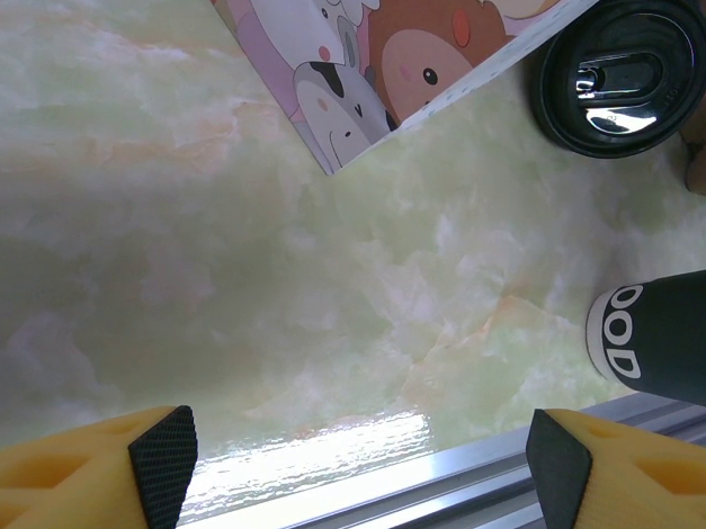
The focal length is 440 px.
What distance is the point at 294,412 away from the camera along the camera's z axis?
0.193m

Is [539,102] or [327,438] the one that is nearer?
[327,438]

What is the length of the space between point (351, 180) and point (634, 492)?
0.176 metres

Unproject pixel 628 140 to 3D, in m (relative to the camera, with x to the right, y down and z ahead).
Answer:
(0.155, -0.070, 0.244)

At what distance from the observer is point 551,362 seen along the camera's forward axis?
0.259 m

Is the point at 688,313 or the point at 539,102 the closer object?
the point at 688,313

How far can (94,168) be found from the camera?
0.170 metres

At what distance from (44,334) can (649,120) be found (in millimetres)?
302

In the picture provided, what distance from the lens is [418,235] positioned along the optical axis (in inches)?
9.00

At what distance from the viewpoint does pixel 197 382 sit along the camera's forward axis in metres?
0.178

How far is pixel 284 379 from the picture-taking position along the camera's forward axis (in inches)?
7.57

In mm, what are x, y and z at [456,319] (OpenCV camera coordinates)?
(55, 29, 234)

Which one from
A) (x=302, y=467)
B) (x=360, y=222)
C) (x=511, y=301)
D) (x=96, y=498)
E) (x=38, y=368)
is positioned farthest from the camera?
(x=511, y=301)

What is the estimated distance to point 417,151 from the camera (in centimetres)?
23.4

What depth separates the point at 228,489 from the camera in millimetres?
178

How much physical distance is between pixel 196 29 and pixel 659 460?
21.6cm

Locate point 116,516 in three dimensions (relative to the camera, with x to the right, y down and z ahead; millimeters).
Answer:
(-37, 39, 68)

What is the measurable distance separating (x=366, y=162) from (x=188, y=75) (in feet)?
0.291

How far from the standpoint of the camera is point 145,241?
17.5 centimetres

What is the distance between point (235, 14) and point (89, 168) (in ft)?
0.290

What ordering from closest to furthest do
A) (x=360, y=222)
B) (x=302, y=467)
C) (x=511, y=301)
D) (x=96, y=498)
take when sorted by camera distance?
1. (x=96, y=498)
2. (x=302, y=467)
3. (x=360, y=222)
4. (x=511, y=301)

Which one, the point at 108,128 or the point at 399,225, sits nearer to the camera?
the point at 108,128

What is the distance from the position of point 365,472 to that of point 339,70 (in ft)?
0.566
